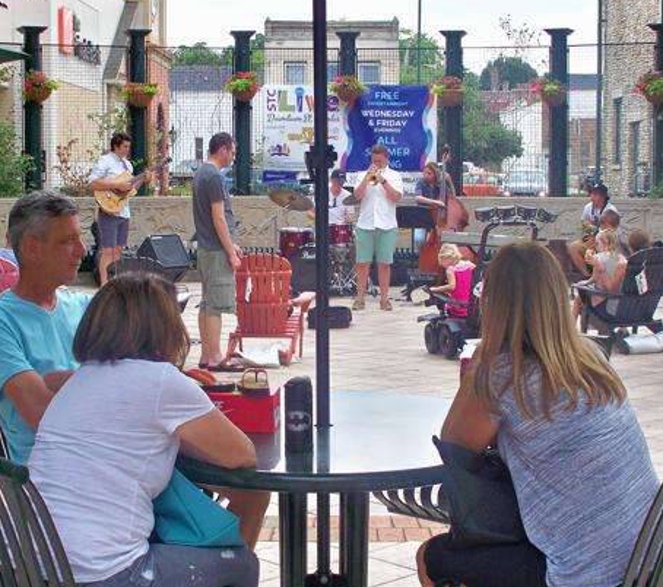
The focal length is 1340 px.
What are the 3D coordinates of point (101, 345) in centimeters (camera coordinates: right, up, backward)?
(-55, -12, -324)

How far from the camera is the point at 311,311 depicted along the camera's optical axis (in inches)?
463

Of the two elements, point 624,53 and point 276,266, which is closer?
point 276,266

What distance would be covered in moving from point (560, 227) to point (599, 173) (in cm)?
297

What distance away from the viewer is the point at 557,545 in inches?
122

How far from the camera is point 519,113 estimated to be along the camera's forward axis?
18.8m

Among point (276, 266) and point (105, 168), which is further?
point (105, 168)

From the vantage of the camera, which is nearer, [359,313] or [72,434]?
[72,434]

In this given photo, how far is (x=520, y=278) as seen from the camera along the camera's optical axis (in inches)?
125

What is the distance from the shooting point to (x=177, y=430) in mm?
3163

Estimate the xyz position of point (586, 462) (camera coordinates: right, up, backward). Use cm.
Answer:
(59, -39, -310)

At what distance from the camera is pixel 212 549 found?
3266 mm

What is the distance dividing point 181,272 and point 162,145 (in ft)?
23.8

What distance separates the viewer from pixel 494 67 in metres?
18.8

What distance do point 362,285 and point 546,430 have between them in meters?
11.2

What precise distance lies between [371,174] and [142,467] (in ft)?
36.0

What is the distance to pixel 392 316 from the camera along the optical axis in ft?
44.8

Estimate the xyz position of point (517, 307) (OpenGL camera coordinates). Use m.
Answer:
(0.44, -0.03, -3.15)

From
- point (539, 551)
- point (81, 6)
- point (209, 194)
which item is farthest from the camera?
point (81, 6)

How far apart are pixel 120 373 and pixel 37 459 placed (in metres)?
0.29

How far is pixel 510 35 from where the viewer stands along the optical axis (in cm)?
2168

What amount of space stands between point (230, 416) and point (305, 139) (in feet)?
50.5

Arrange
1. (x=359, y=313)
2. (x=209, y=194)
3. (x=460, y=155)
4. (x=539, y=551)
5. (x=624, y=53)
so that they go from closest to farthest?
(x=539, y=551) → (x=209, y=194) → (x=359, y=313) → (x=460, y=155) → (x=624, y=53)
